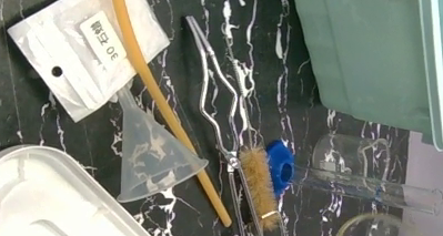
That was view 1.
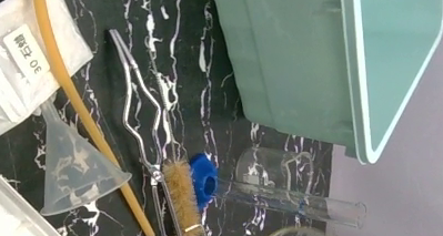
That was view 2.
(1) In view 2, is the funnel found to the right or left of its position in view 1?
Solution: left
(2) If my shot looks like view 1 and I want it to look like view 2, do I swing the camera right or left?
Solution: right
